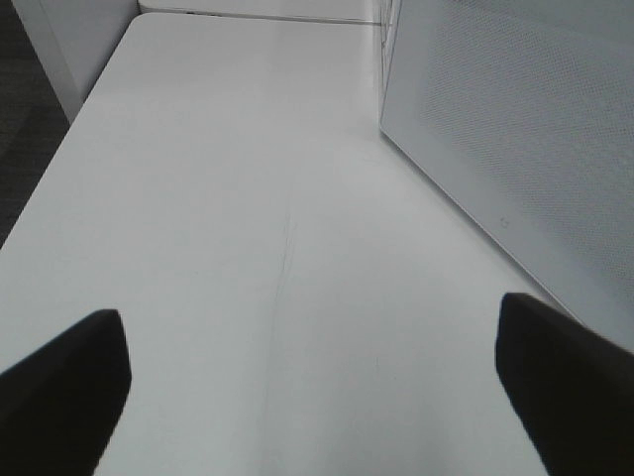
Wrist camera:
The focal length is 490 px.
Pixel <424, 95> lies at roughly 47 cm from the camera.
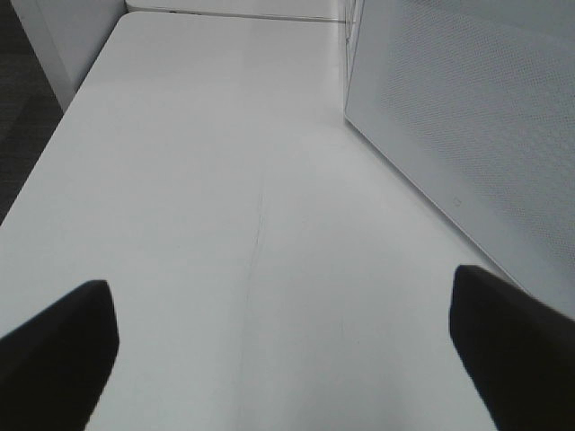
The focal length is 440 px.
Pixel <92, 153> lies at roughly 51 cm from the camera.
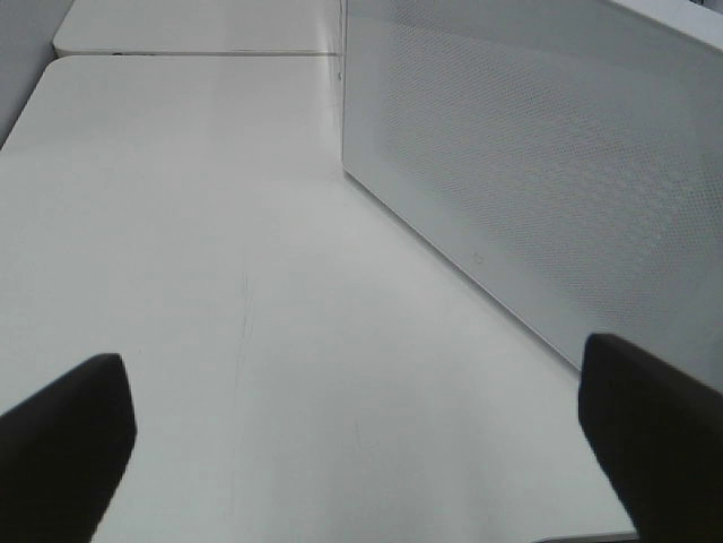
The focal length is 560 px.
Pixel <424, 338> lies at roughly 43 cm from the camera.
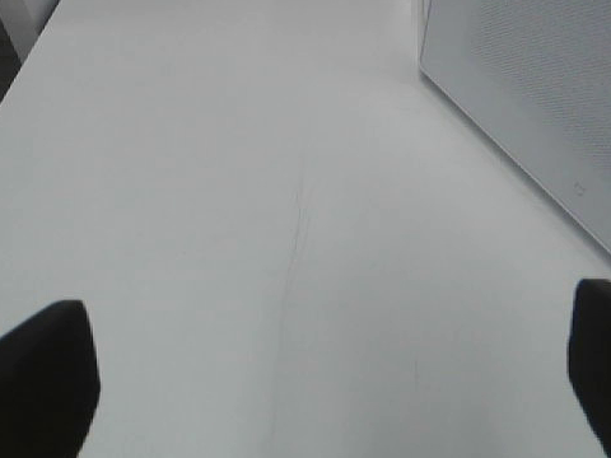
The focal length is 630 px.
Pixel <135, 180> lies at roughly 47 cm from the camera.
